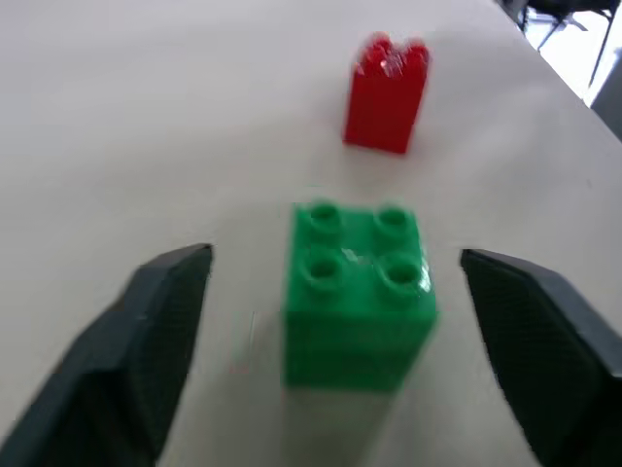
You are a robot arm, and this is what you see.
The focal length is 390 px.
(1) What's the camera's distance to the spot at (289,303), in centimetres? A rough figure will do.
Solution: It's about 8 centimetres away.
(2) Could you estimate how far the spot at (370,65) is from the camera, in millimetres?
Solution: 163 millimetres from the camera.
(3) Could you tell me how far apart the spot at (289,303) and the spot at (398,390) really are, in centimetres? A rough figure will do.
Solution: Roughly 5 centimetres in a straight line.
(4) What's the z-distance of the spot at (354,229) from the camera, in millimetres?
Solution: Close to 100 millimetres.
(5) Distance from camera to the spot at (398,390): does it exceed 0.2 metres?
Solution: No
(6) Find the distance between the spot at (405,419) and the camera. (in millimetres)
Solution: 103 millimetres or so.
